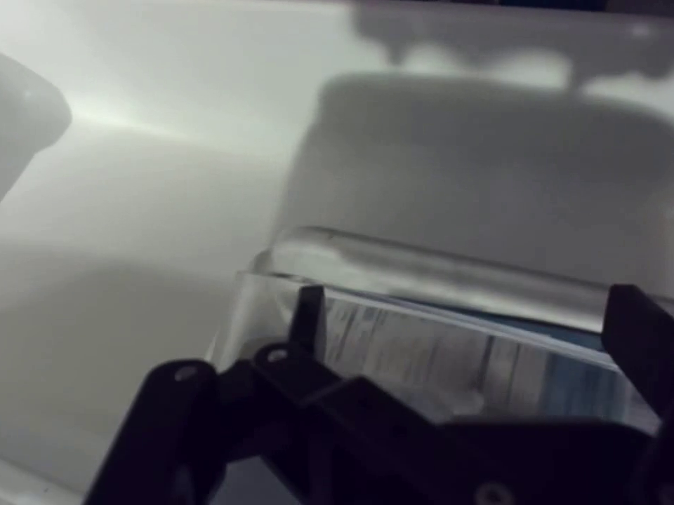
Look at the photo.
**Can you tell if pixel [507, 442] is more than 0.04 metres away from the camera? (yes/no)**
Yes

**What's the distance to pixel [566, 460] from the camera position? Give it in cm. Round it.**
8 centimetres

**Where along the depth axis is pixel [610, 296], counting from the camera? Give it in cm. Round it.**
15 centimetres

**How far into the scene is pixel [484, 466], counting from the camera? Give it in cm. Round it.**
7 centimetres

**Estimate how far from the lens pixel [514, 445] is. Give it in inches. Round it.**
4 inches

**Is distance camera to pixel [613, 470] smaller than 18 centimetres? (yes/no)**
Yes

